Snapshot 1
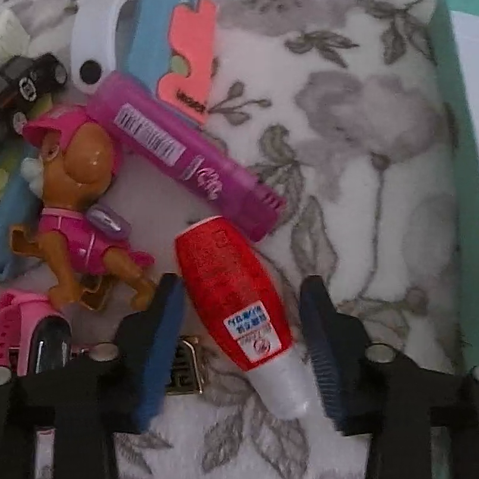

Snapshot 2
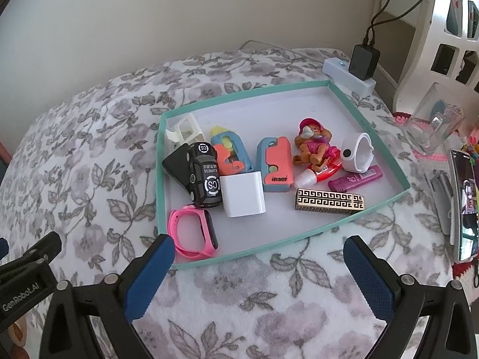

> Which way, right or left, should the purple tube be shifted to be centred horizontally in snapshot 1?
right
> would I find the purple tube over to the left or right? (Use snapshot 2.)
right
